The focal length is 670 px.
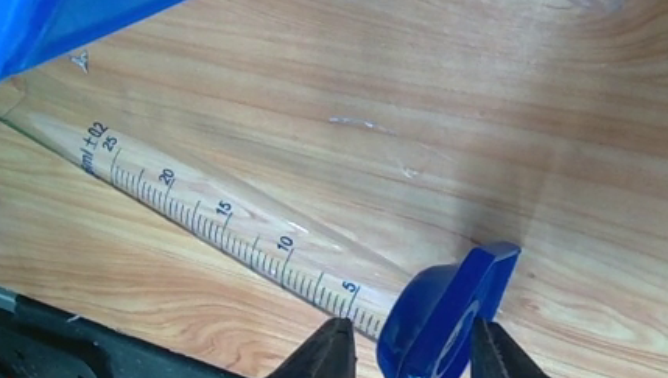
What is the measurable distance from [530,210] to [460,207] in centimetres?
1.9

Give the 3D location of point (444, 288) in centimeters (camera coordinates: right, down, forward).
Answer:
(2.4, 2.2, 14.2)

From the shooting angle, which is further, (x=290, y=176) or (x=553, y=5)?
(x=290, y=176)

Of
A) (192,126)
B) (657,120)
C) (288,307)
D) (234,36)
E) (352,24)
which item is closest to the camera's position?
(657,120)

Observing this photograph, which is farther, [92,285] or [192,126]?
[92,285]

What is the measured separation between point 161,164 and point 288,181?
0.158 ft

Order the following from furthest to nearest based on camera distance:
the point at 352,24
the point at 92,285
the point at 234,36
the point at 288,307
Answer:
the point at 92,285 → the point at 288,307 → the point at 234,36 → the point at 352,24

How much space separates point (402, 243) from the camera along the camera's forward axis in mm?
185

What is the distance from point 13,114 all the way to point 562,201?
0.19 m

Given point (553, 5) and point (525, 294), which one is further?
point (525, 294)

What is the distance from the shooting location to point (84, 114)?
0.23 metres

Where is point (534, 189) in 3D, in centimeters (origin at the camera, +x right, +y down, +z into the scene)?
(4.8, 0.0, 15.5)

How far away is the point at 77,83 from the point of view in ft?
0.73

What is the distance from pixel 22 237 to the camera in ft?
0.95

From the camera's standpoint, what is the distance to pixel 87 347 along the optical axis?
0.30 metres

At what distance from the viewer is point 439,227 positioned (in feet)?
0.57

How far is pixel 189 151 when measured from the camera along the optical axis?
210mm

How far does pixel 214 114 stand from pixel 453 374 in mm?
101

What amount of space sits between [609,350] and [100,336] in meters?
0.22

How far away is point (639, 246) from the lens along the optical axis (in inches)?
5.81

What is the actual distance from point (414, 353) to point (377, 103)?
64mm

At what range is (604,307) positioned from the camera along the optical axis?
0.524 ft

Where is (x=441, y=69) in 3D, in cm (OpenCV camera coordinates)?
(2.5, -2.7, 15.3)
